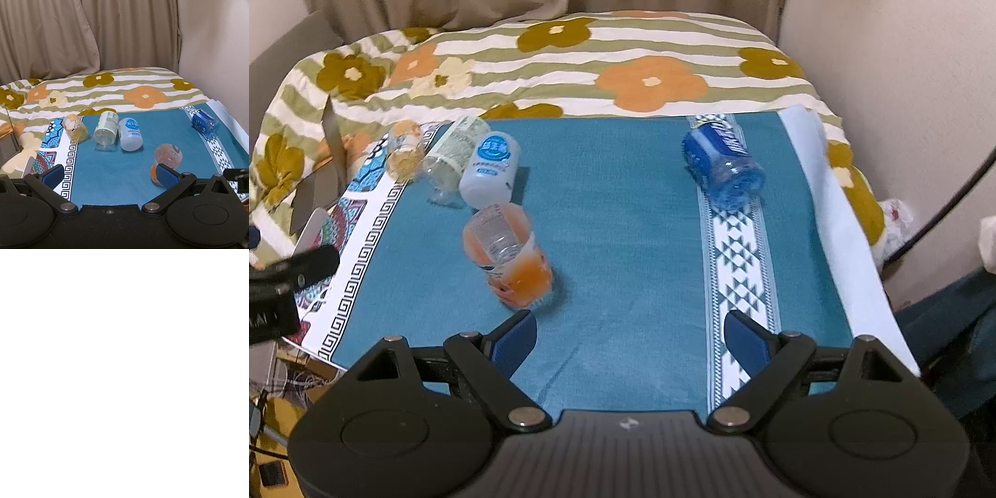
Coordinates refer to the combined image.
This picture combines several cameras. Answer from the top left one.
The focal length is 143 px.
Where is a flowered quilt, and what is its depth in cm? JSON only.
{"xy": [93, 90], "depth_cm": 105.3}
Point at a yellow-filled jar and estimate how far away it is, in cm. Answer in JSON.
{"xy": [75, 128], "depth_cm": 40.2}
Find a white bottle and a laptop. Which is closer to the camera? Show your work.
White bottle: at (130, 134), depth ≈ 35.2 cm
Laptop: at (4, 147), depth ≈ 69.7 cm
Comparison: 35.2 < 69.7
Closer to the camera: white bottle
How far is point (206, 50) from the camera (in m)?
0.84
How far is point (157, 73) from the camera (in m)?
1.20
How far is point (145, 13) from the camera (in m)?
1.03
